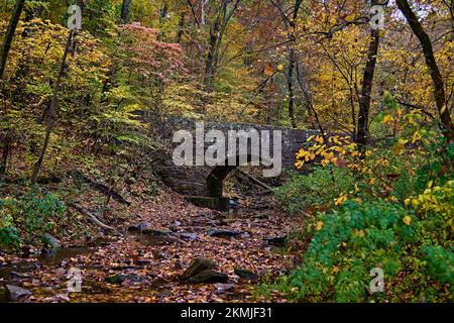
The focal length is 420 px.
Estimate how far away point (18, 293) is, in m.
4.711
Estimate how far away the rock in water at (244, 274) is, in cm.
620.7
